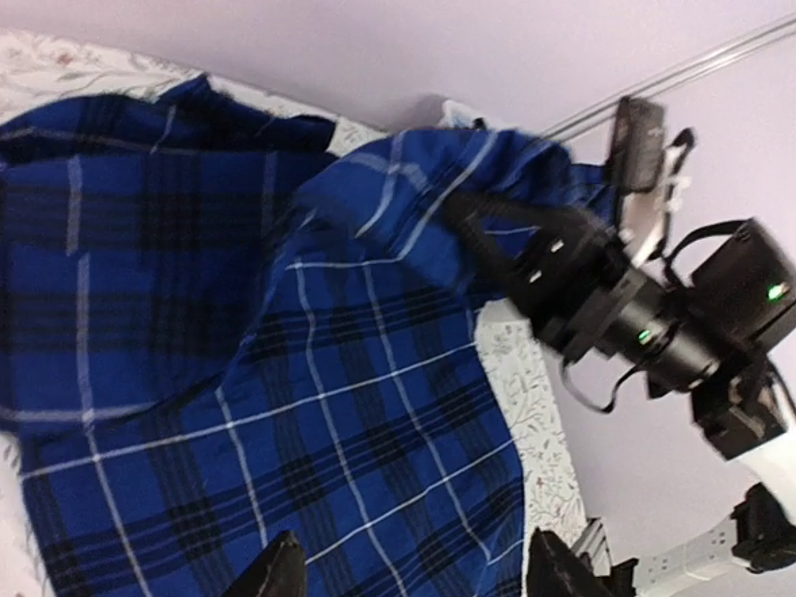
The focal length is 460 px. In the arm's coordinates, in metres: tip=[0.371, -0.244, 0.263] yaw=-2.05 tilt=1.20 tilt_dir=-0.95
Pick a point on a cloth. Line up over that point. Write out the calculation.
Cloth: pixel (232, 358)
Going straight down, the gripper lands at: (126, 531)
Offset right in the image: about 0.052 m
Offset up in the image: about 0.137 m
Image right, in the arm's axes = (cos(yaw), sin(yaw)) = (cos(-2.05), sin(-2.05)) = (-0.461, -0.887)
Image up, in the arm's axes = (-sin(yaw), cos(yaw)) = (0.887, -0.461)
Move = offset right * image right + offset up * image up = 0.052 * (-0.461, -0.887) + 0.137 * (0.887, -0.461) = (0.098, -0.109) m
Goal = tip + move = (0.371, -0.244) + (0.098, -0.109) = (0.469, -0.353) m
Length of the move = sqrt(0.098^2 + (-0.109)^2) = 0.147 m
Lined up before moving (within 0.02 m)? 0.147 >= 0.02, so no
